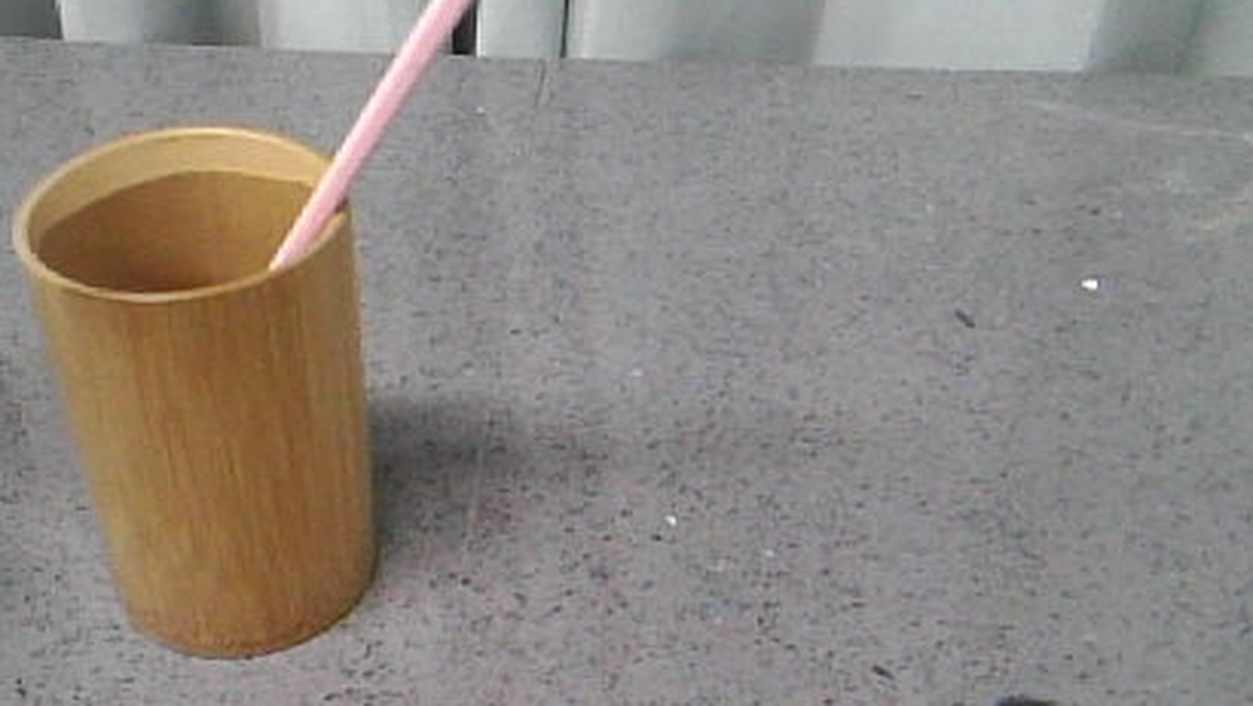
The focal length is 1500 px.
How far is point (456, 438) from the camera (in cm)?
50.0
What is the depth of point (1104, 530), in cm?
46.2
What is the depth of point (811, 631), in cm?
43.4
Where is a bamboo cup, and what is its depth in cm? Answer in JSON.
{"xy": [212, 371], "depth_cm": 35.8}
